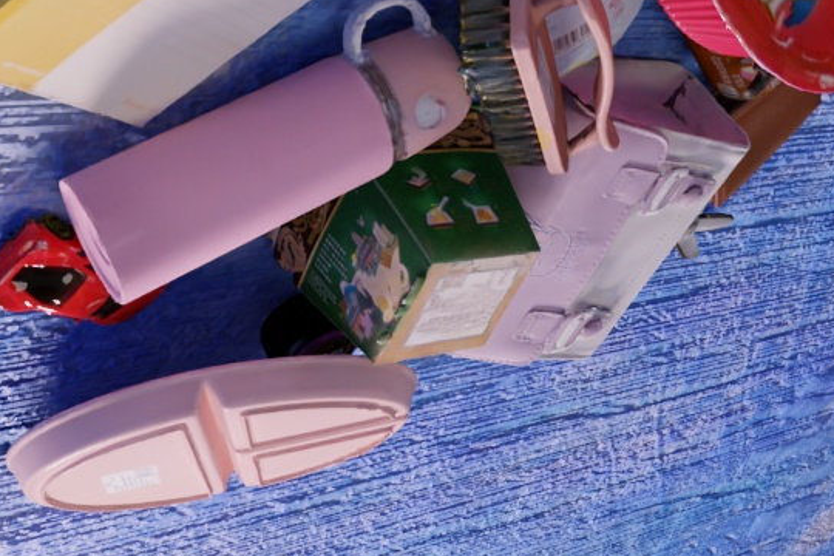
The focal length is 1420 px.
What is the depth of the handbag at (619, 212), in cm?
87.6
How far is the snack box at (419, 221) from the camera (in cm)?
78.5
